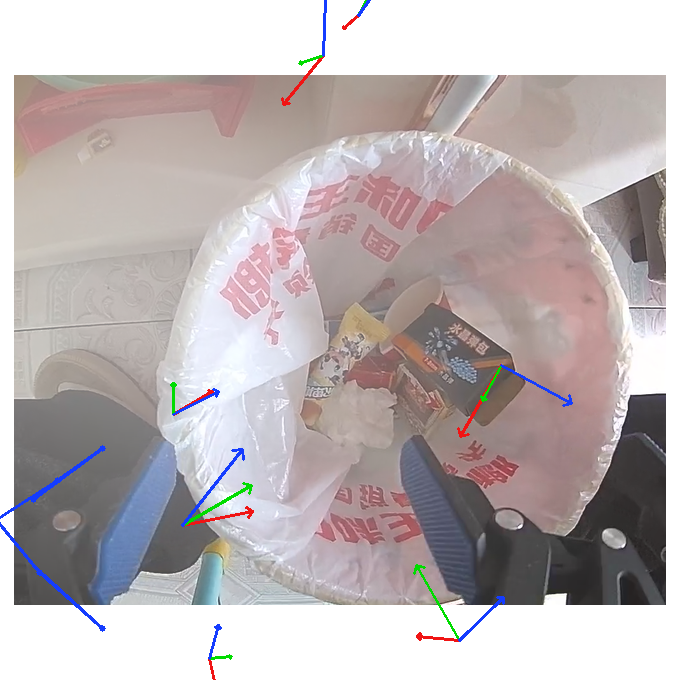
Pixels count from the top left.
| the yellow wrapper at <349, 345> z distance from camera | 12.0 inches |
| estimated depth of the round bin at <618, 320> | 7.2 inches |
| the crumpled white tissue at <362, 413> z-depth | 12.6 inches |
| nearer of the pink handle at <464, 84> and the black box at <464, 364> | The pink handle |
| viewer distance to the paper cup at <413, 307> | 13.4 inches |
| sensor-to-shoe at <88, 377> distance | 13.4 inches |
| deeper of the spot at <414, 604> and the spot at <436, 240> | The spot at <436, 240> |
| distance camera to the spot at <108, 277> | 15.1 inches |
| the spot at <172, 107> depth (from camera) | 10.1 inches |
